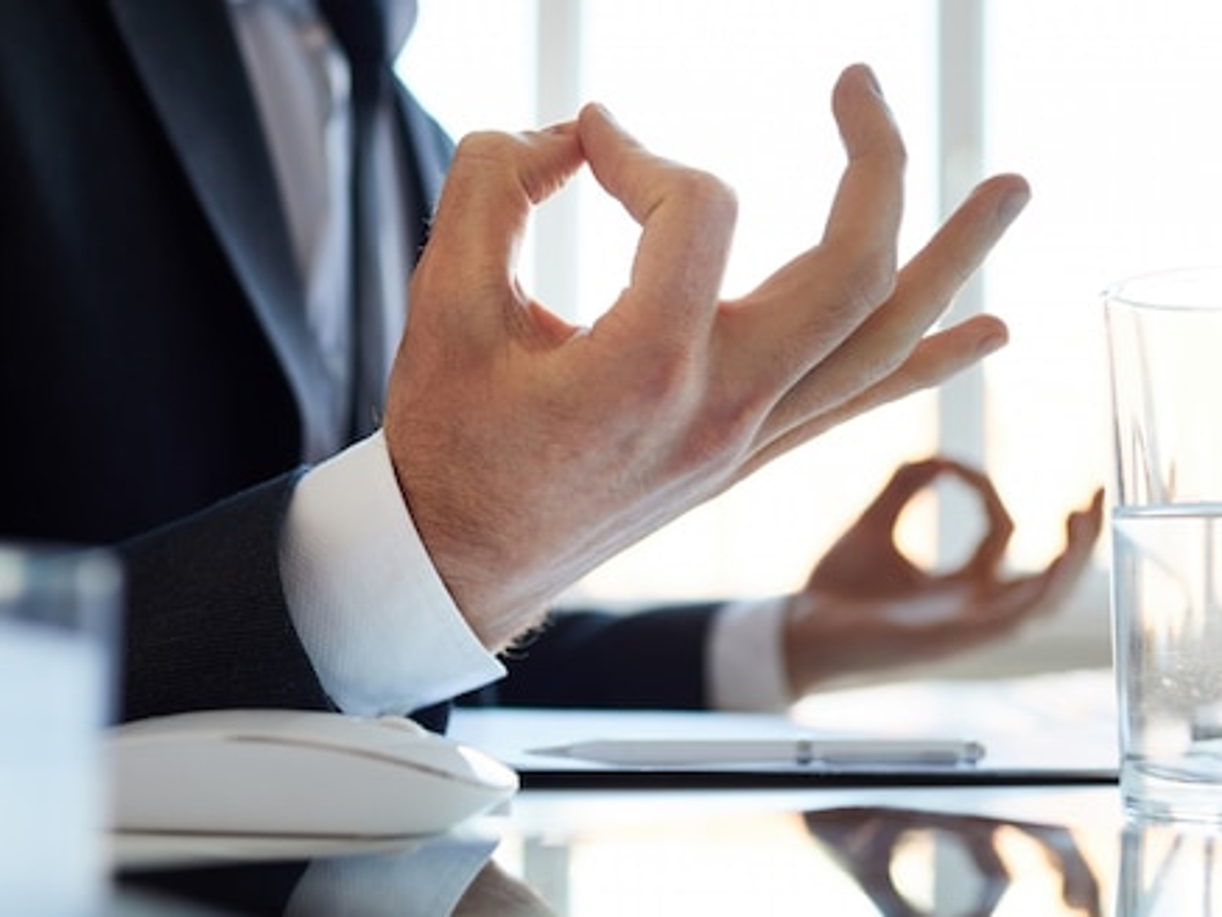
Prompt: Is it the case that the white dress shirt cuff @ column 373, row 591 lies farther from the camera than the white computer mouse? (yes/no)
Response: yes

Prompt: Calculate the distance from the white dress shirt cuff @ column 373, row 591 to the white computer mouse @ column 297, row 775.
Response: about 5.4 inches

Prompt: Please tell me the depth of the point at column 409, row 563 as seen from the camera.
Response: about 23.3 inches

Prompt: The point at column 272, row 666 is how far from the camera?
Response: about 22.1 inches

